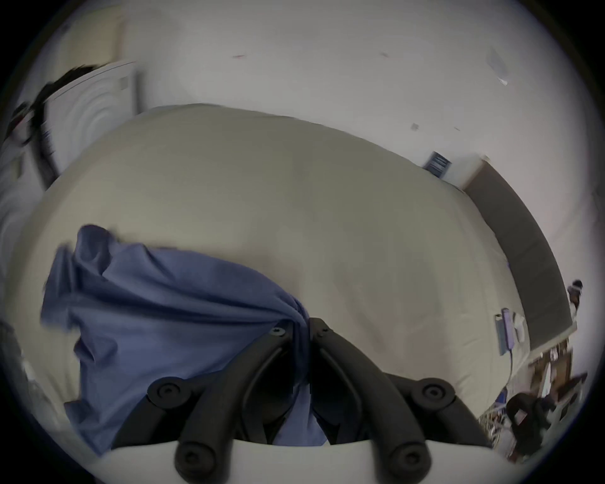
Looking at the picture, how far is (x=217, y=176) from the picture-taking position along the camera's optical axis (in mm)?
321

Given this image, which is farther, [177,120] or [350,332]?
[177,120]

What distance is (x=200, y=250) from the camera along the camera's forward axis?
0.741 feet

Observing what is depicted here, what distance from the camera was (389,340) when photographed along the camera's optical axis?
0.231 meters

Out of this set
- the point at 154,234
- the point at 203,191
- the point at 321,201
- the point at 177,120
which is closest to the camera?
the point at 154,234

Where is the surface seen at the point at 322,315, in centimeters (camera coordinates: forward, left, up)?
(22.6, -2.6, -9.7)

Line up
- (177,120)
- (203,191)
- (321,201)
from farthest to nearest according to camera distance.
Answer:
(177,120)
(321,201)
(203,191)

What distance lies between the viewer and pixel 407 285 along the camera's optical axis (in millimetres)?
306

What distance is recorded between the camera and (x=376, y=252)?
1.076 ft

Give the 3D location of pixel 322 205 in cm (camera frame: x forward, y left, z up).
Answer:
(35.9, -4.0, 7.6)

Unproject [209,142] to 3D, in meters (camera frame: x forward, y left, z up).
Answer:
(0.397, 0.256, 0.274)

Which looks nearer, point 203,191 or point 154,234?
point 154,234

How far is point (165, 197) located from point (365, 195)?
0.457m

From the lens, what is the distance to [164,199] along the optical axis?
0.252 m

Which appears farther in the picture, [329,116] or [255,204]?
[329,116]

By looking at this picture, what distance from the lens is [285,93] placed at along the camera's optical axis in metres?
0.634

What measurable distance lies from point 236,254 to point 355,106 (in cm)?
85.9

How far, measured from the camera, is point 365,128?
0.738 metres

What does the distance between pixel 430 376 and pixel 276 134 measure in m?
0.753

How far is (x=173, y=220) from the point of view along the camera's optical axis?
237 mm

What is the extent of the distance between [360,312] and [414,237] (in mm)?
287

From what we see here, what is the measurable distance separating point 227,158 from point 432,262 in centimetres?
56.5

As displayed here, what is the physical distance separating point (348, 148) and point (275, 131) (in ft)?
0.929
